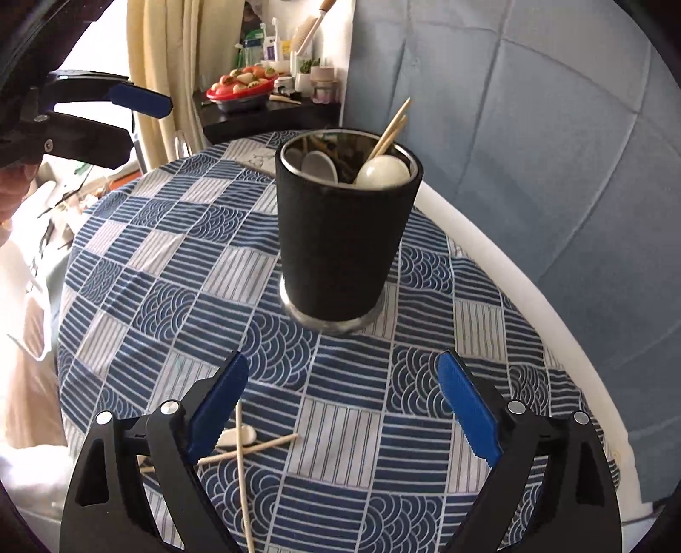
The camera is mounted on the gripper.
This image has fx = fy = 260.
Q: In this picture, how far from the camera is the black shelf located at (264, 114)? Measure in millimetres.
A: The camera sees the black shelf located at (264, 114) at a depth of 496 mm.
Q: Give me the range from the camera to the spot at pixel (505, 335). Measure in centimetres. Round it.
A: In this image, the depth of the spot at pixel (505, 335) is roughly 27 cm.
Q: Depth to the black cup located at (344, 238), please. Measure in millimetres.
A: The distance between the lens and the black cup located at (344, 238) is 168 mm.
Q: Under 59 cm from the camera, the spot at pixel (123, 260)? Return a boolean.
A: True
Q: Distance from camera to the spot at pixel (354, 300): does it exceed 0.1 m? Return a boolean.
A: True
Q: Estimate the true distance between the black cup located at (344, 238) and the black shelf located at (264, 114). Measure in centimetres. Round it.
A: In the real scene, the black cup located at (344, 238) and the black shelf located at (264, 114) are separated by 52 cm, point to point.
